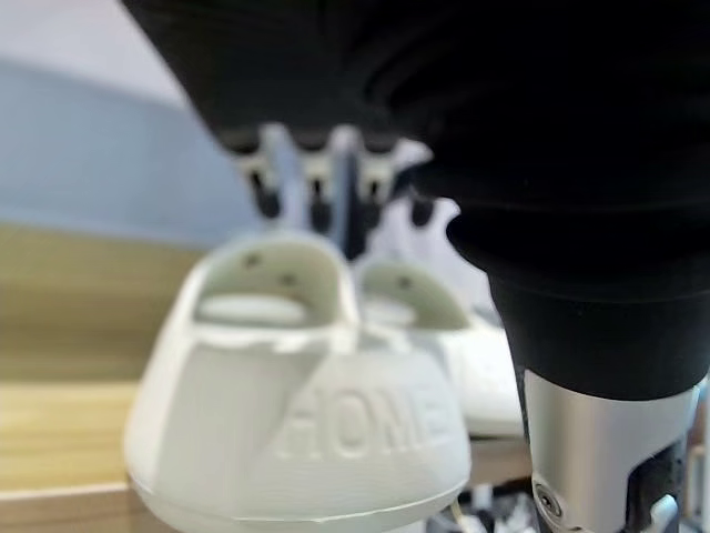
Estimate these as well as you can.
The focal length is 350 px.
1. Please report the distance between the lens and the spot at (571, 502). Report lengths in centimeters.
10.0 centimeters.
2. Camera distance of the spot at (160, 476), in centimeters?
8.2 centimeters.
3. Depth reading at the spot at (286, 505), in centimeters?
7.7 centimeters.
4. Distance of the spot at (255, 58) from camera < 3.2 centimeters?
No.
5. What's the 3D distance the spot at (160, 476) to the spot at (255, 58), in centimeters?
9.8 centimeters.
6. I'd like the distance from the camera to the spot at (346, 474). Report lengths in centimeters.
8.2 centimeters.
